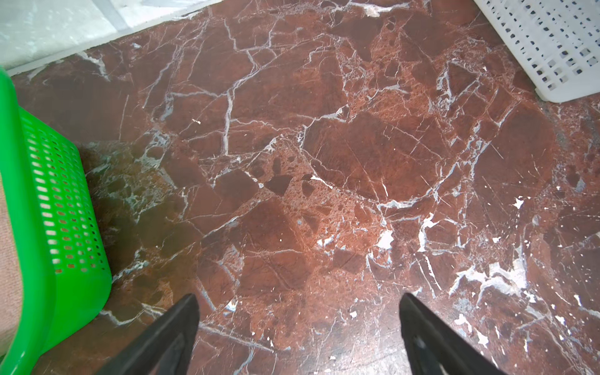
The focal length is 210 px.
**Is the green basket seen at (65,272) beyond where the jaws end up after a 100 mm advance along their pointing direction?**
No.

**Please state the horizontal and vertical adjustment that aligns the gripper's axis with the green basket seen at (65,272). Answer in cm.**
17.9 left, 4.1 down

